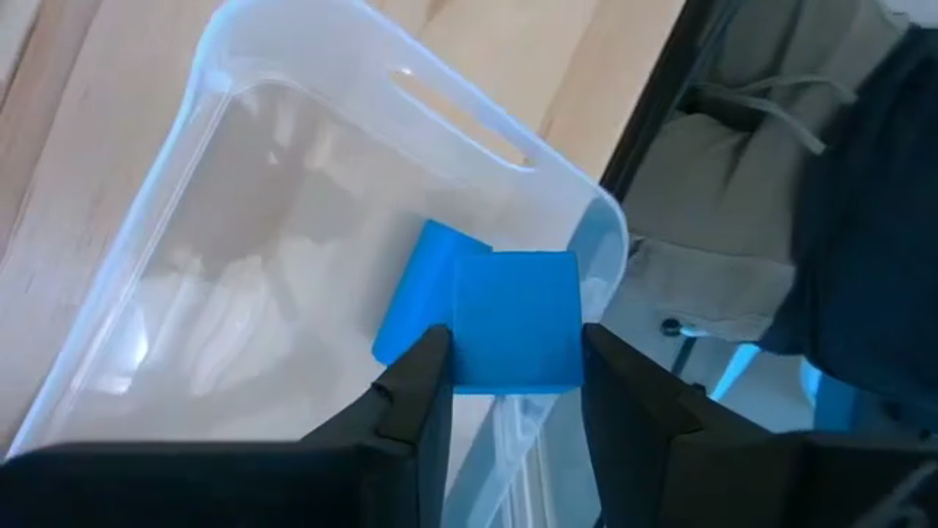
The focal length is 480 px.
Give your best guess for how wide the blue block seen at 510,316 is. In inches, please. 1.1 inches
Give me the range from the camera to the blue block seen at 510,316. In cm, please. 10.6 centimeters
